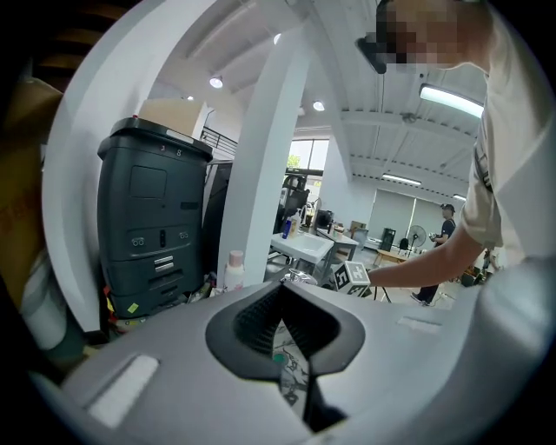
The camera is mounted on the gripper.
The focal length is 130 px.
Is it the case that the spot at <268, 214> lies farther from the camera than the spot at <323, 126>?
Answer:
No
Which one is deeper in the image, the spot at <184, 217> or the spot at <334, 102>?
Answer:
spot at <334, 102>
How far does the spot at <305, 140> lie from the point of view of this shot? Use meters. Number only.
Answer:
5.31
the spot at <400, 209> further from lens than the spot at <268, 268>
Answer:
Yes
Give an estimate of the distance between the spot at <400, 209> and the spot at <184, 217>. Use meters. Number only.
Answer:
5.71
